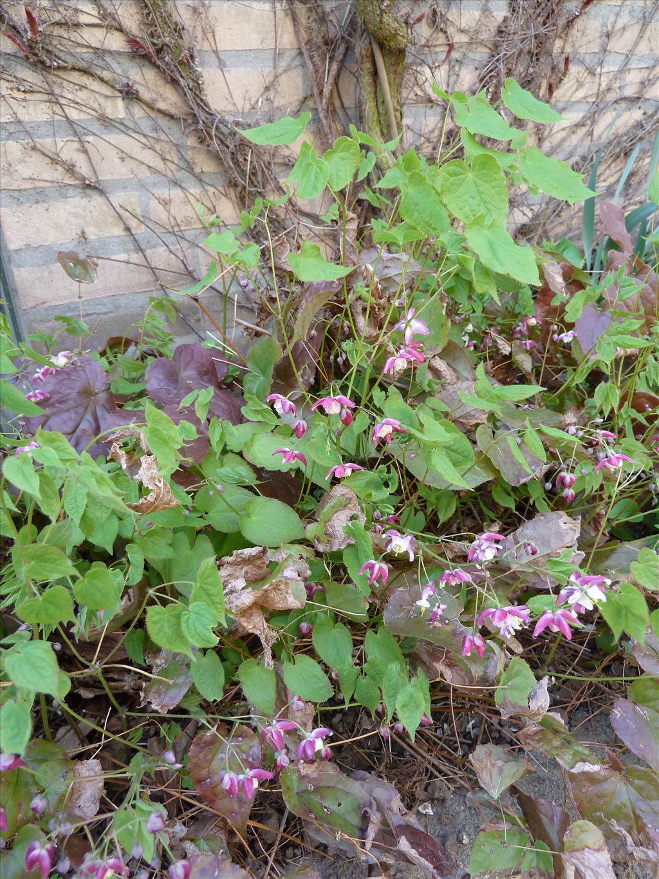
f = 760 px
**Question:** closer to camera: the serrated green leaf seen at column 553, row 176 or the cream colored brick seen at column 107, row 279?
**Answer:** serrated green leaf

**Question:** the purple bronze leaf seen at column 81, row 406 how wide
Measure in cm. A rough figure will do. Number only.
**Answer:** 8

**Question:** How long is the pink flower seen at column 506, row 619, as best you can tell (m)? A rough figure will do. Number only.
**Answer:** 0.04

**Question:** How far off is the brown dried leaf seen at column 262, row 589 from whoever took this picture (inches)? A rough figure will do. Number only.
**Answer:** 20

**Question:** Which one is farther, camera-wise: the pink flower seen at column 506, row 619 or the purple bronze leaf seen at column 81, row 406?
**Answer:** purple bronze leaf

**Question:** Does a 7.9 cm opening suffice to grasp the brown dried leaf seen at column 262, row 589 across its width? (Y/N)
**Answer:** Y.

